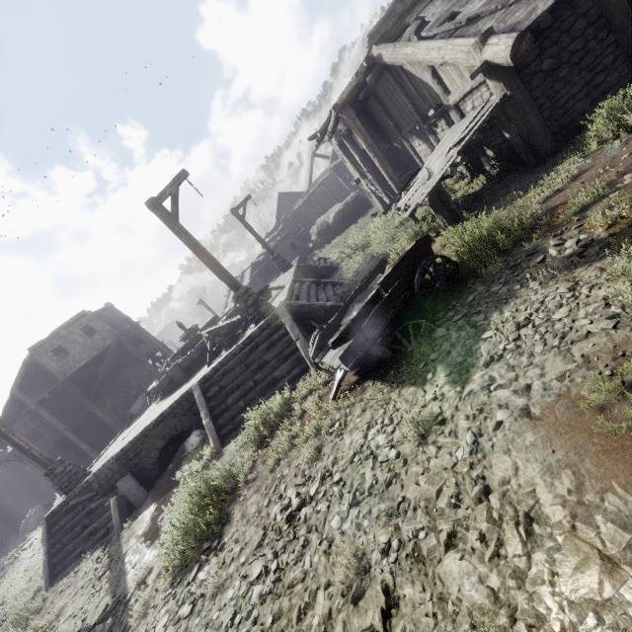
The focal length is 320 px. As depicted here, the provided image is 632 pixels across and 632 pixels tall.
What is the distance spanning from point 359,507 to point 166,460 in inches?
386

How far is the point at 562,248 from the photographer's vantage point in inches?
188

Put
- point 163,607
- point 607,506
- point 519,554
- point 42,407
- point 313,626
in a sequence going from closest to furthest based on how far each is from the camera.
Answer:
point 607,506 < point 519,554 < point 313,626 < point 163,607 < point 42,407

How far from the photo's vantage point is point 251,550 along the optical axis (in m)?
4.61

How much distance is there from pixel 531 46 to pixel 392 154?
10.3 m

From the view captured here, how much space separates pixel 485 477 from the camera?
9.88 ft

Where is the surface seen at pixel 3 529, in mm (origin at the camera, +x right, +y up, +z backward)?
(-27833, -19039, -28141)

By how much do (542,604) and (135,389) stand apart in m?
30.4

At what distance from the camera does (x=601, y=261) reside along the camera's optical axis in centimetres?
403

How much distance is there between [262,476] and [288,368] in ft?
10.1

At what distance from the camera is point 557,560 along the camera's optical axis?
222cm

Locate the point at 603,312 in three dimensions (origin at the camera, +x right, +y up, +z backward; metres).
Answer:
(3.14, 0.04, -3.45)

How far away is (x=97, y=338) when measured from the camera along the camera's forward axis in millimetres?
24844

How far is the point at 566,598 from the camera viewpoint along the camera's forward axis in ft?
6.74

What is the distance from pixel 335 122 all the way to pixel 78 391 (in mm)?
25572

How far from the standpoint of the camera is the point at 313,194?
37906 millimetres

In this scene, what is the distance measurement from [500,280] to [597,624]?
172 inches

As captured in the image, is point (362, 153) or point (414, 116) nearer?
point (414, 116)

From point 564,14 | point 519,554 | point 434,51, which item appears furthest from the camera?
point 434,51

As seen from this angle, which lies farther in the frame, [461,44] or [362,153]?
[362,153]

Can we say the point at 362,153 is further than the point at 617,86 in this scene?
Yes

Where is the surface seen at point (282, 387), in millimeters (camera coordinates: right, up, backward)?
(-887, -1920, -8477)

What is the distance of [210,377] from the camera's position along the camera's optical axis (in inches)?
385
